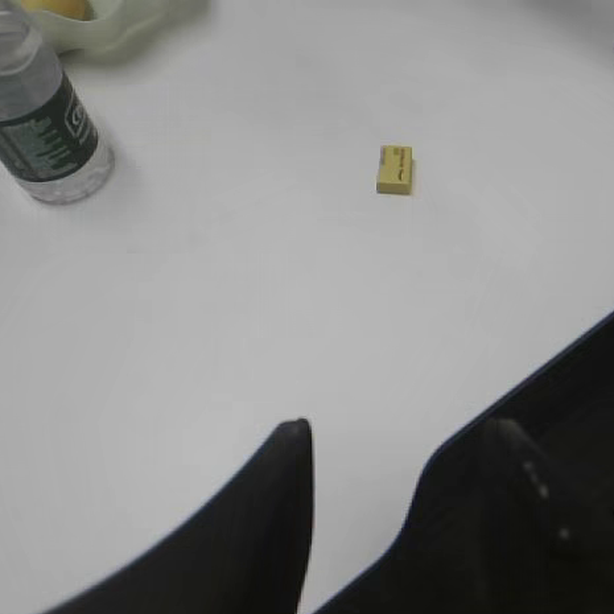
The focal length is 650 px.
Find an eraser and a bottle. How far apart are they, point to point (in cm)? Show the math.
Eraser: at (396, 159), depth: about 42.1 cm
Bottle: at (17, 98), depth: about 35.1 cm
Difference in the image plane: about 20.5 cm
Depth difference = 42.1 - 35.1 = 7.0 cm
Total distance = sqrt(difference in the image plane^2 + depth difference^2) = sqrt(20.5^2 + 7.0^2) = 21.7 cm
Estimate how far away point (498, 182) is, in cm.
42.4
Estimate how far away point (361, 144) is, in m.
0.45
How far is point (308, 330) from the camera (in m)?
0.37
